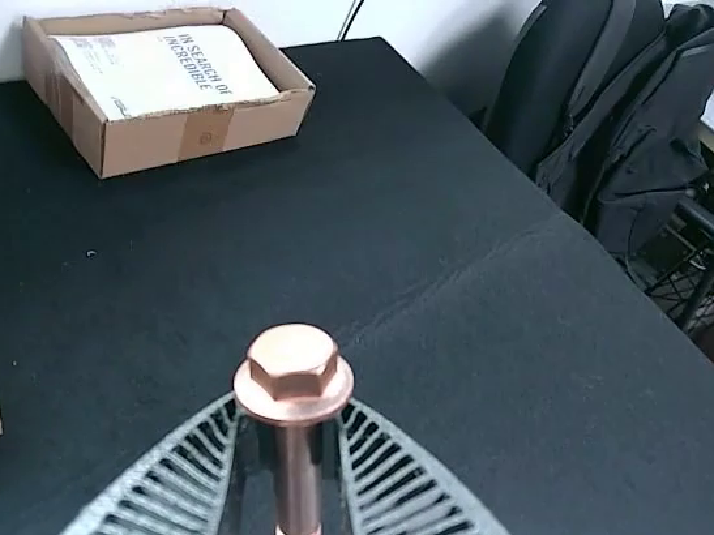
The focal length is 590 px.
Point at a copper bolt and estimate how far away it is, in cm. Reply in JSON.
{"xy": [294, 381], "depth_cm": 10.9}
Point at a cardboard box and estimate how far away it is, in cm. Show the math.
Position in the image: (123, 146)
Edges: (41, 98), (312, 83)
Size in the image = √((312 − 41)² + (98 − 83)²) = 271 px
Physical size ≈ 18.9 cm
Depth = focal length × physical size ÷ size in the image = 590 × 18.9 ÷ 271 = 41.1 cm
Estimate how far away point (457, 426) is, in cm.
39.5
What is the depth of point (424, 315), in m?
0.444
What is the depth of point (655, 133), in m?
0.793
